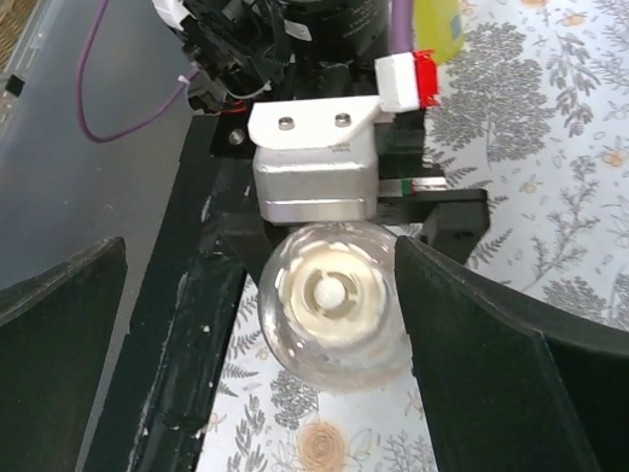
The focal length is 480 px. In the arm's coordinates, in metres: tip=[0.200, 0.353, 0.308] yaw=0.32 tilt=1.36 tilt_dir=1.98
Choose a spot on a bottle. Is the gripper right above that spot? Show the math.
Bottle: at (436, 1)
Going straight down, the gripper lands at: (285, 269)
Gap right in the image ≈ 0.080 m
Gap up in the image ≈ 0.279 m
Image right, in the arm's axes = (cos(yaw), sin(yaw)) = (cos(0.32), sin(0.32)) = (0.949, 0.315)
Image up, in the arm's axes = (-sin(yaw), cos(yaw)) = (-0.315, 0.949)
Move = gap right * image right + gap up * image up = 0.080 * (0.949, 0.315) + 0.279 * (-0.315, 0.949) = (-0.012, 0.290) m
Target = tip + move = (0.200, 0.353) + (-0.012, 0.290) = (0.188, 0.643) m
Distance to move = sqrt((-0.012)^2 + 0.290^2) = 0.290 m
Lined up (within 0.02 m)? 0.290 >= 0.02, so no
